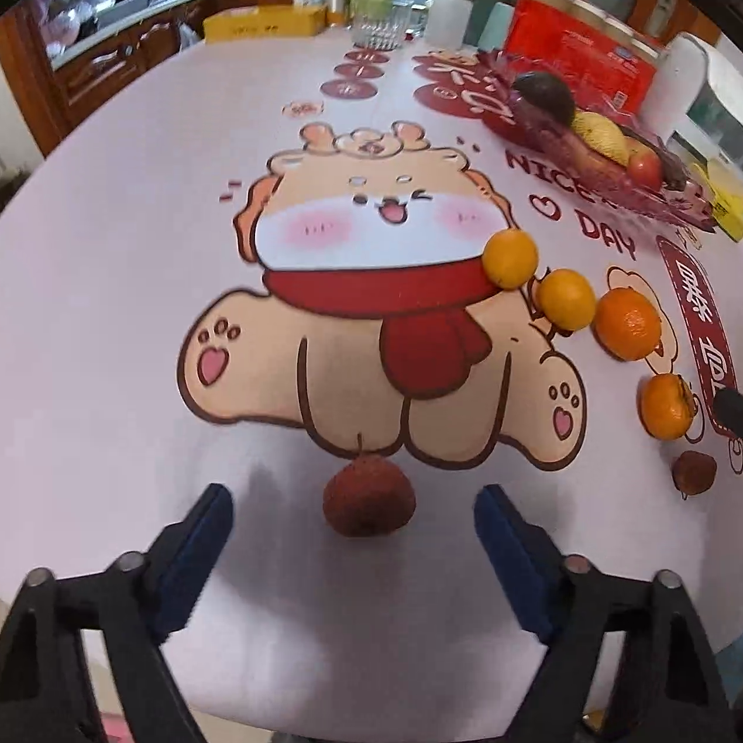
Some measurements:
I'm about to grab the small red-brown lychee @ (368, 496). How wide is it, in cm? -> 3.2 centimetres
